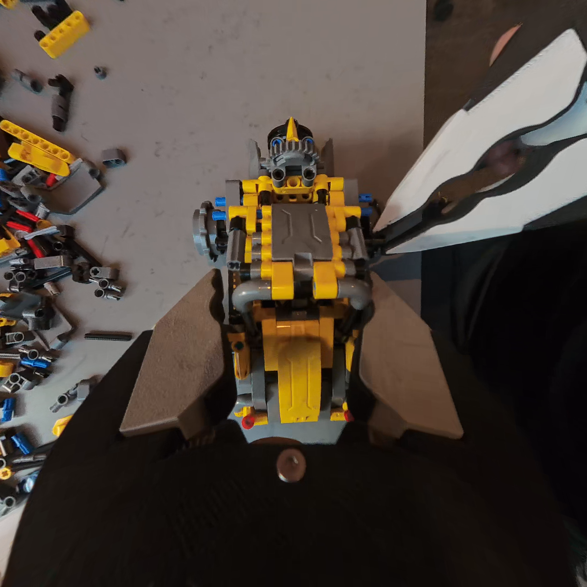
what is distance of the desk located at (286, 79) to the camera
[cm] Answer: The desk located at (286, 79) is at a depth of 19.7 centimetres.
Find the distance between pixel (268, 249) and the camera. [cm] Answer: Measured from the camera, pixel (268, 249) is 9.7 centimetres away.
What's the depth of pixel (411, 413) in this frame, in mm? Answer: In camera coordinates, pixel (411, 413) has a depth of 63 millimetres.
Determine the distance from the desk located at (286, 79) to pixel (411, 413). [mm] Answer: The real-world distance between the desk located at (286, 79) and pixel (411, 413) is approximately 245 millimetres.
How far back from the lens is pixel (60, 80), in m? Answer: From the lens, pixel (60, 80) is about 0.185 metres away.
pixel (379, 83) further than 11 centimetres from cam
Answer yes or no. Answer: yes
